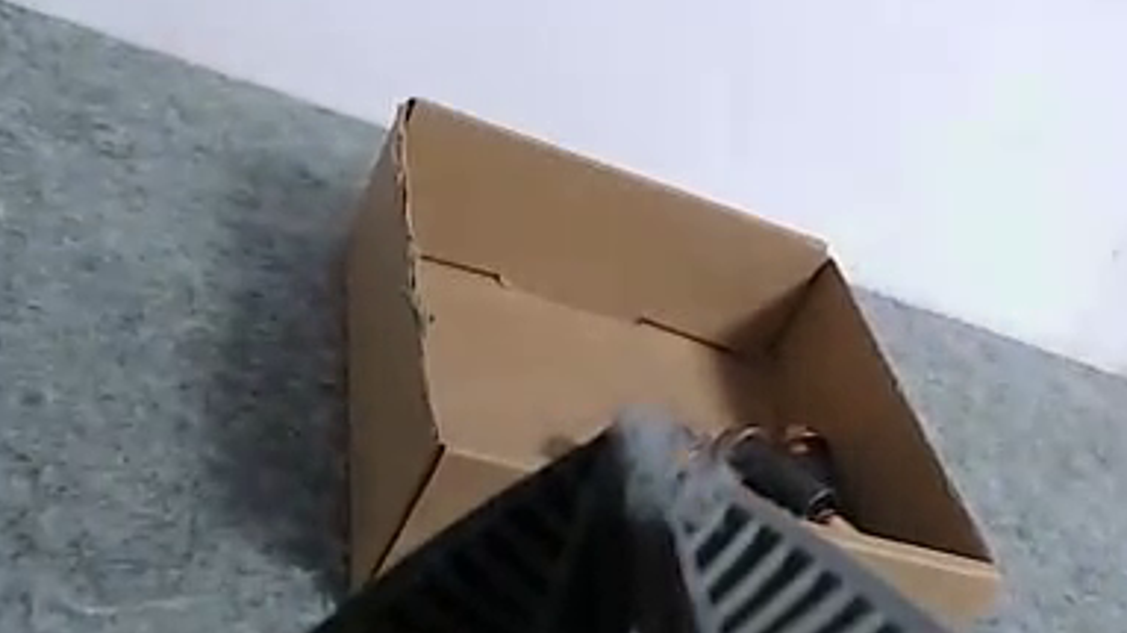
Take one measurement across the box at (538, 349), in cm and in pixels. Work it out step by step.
Real span: about 16.2 cm
Opposite edges: (347, 339), (891, 370)
Span in the image = sqrt((891 - 347)^2 + (370 - 339)^2) = 545 px
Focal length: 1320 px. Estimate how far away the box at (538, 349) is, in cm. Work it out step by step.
Distance from the camera = focal length * real span / span in the image = 1320 * 16.2 / 545 = 39.2 cm
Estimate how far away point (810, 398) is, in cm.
43.0
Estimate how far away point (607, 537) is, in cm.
11.9
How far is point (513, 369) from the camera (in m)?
0.39
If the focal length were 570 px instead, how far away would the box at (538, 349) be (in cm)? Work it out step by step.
Distance from the camera = focal length * real span / span in the image = 570 * 16.2 / 545 = 16.9 cm
